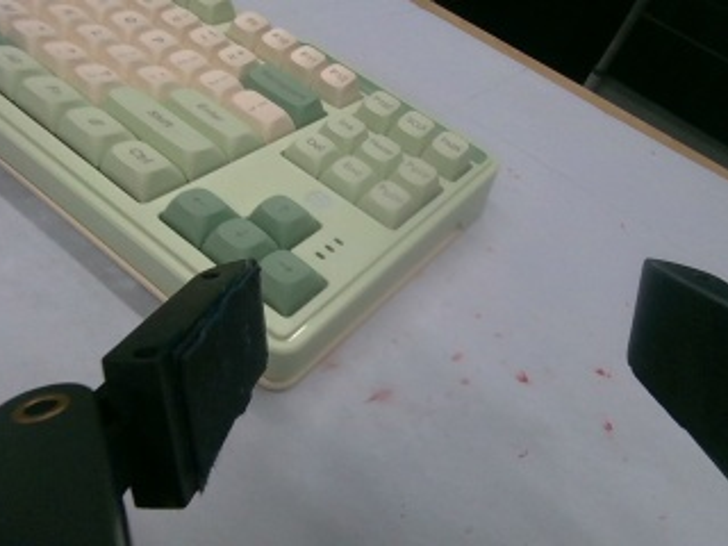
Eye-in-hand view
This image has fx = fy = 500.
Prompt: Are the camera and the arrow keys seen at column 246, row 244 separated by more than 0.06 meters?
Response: Yep

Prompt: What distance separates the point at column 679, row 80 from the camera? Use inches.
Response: 54.4

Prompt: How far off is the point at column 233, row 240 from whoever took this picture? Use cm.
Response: 15.9

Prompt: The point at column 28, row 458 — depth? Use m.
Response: 0.057

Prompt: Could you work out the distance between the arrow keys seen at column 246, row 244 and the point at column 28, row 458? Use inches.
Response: 4.2

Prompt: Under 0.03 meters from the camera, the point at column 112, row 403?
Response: Nope

